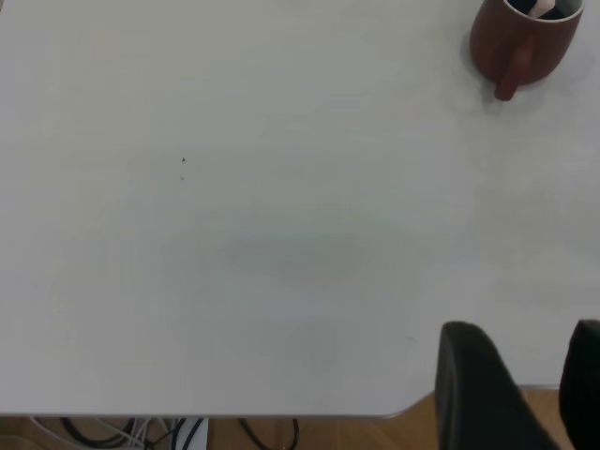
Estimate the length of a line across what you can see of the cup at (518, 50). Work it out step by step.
Real size ≈ 9.1 cm
Opposite edges: (469, 50), (566, 50)
Size in the image = 566 - 469 = 97 px
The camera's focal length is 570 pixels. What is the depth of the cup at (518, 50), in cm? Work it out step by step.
Depth = focal length · real size / size in the image = 570 · 9.1 / 97 = 53.5 cm
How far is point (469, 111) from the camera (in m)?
0.56
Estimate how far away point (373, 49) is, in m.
0.59
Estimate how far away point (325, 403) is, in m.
0.44
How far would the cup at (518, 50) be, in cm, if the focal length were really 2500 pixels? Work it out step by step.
Depth = focal length · real size / size in the image = 2500 · 9.1 / 97 = 234.5 cm
